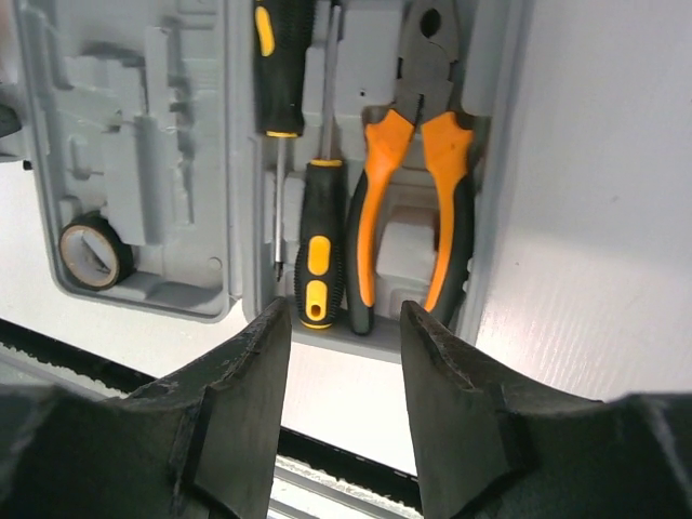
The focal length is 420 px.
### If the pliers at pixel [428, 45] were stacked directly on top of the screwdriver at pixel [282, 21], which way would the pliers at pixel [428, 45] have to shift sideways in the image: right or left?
left

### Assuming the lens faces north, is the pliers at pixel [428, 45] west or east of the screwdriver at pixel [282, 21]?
east

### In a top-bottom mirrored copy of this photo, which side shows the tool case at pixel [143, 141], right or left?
left

